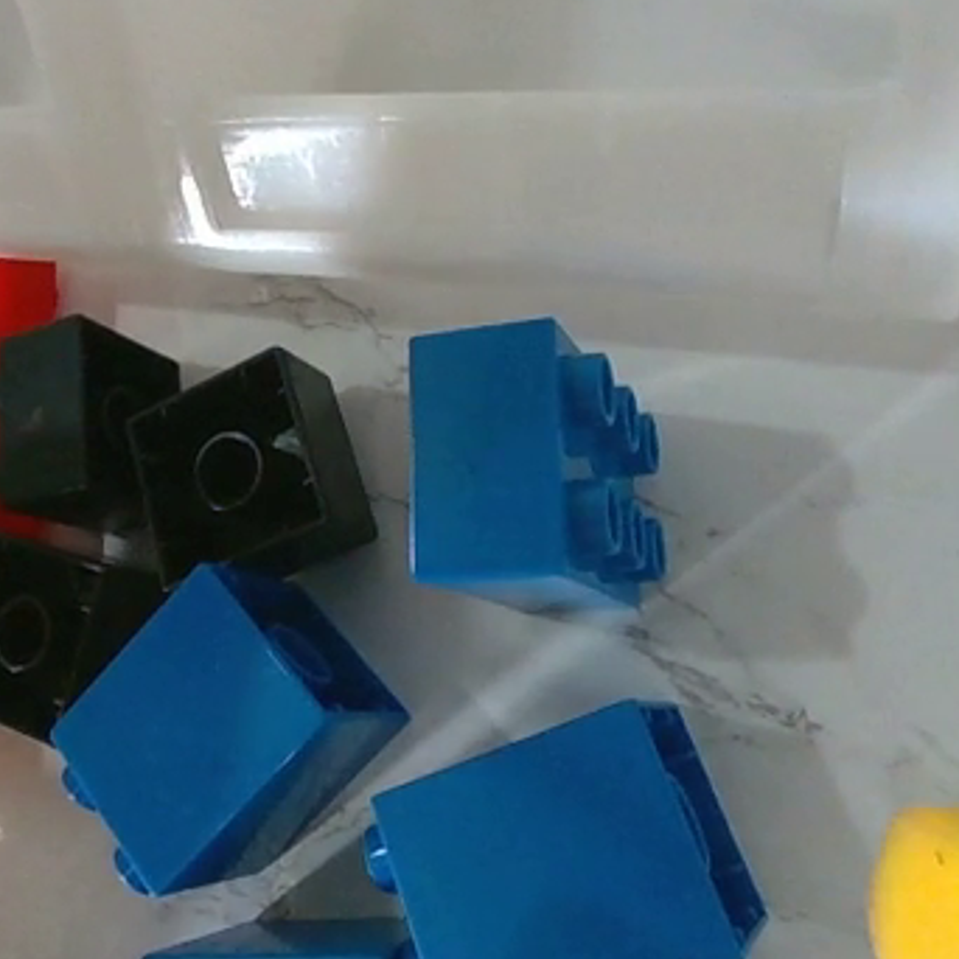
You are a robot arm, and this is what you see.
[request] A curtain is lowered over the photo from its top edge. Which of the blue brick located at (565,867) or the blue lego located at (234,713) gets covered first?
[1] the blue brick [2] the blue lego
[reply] [2] the blue lego
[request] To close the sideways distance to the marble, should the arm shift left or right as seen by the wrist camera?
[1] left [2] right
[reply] [2] right
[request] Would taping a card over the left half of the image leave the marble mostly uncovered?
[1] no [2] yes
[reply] [2] yes
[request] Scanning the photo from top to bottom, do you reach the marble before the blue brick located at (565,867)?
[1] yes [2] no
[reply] [1] yes
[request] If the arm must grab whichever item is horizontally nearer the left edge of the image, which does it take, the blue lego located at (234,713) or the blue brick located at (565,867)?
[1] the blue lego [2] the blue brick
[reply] [1] the blue lego
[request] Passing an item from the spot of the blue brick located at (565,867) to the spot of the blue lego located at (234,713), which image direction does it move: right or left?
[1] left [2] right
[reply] [1] left
